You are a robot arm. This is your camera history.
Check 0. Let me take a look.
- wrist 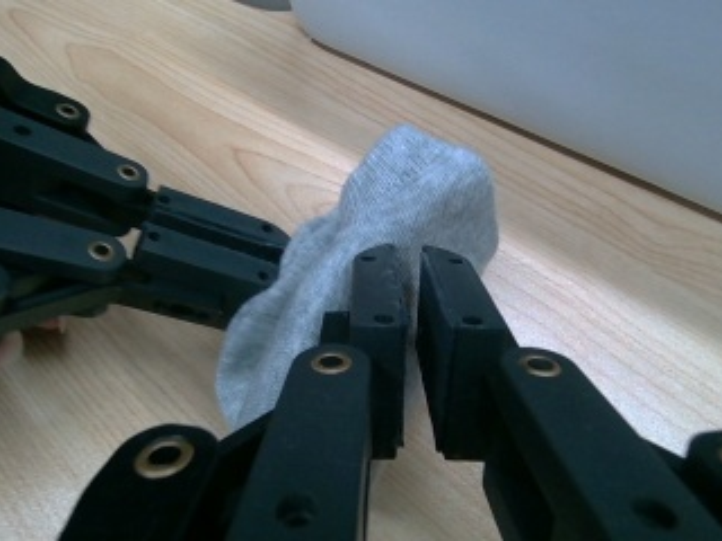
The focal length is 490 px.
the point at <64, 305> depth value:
103mm
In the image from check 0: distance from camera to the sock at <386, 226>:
94mm
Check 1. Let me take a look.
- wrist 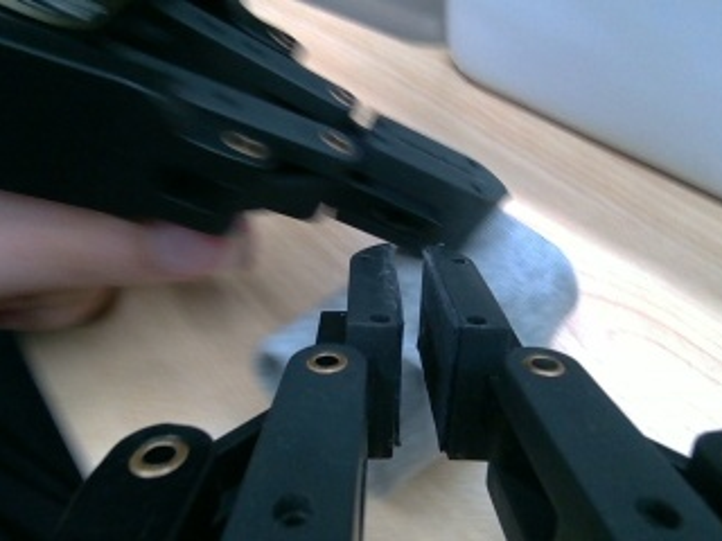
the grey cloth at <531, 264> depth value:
117mm
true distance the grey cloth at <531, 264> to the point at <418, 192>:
36mm
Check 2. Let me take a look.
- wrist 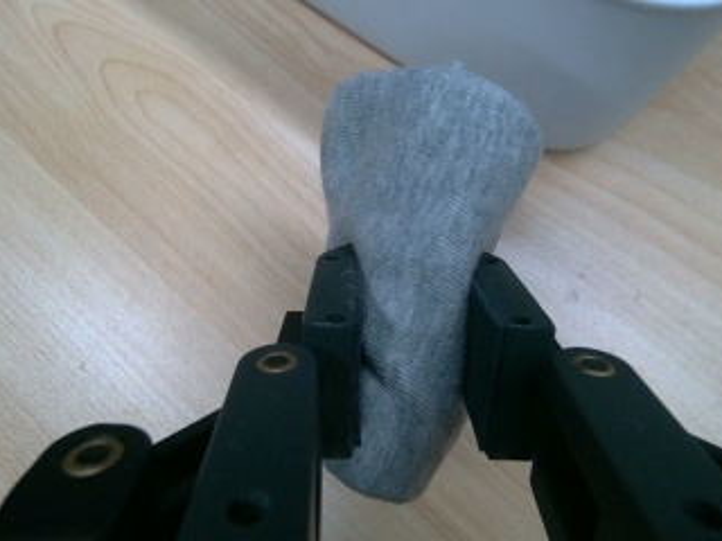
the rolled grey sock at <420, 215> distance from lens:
89mm
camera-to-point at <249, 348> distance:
168mm
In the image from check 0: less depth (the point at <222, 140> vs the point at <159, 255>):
the point at <159, 255>
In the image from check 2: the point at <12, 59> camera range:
201mm
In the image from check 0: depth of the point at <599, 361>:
136mm
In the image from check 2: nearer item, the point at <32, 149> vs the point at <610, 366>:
the point at <610, 366>
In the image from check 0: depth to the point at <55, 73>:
234mm
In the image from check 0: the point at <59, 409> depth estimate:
141mm
